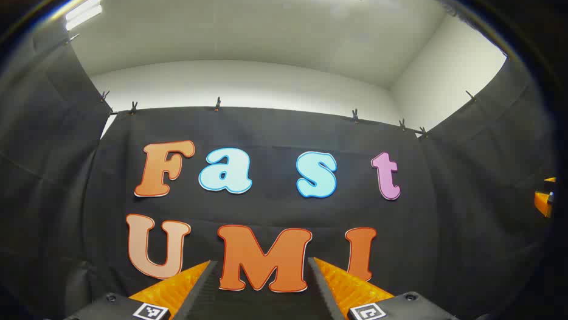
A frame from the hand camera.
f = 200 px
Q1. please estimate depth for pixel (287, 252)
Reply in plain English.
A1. Pixel (287, 252) is at a depth of 0.520 metres.

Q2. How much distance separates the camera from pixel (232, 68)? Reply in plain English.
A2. The distance from the camera to pixel (232, 68) is 1.494 metres.

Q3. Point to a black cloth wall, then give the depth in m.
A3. (262, 125), 0.654 metres

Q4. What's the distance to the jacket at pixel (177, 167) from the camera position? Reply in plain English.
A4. The camera can't see the jacket from here.

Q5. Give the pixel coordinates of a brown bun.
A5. I can't spot any brown bun.

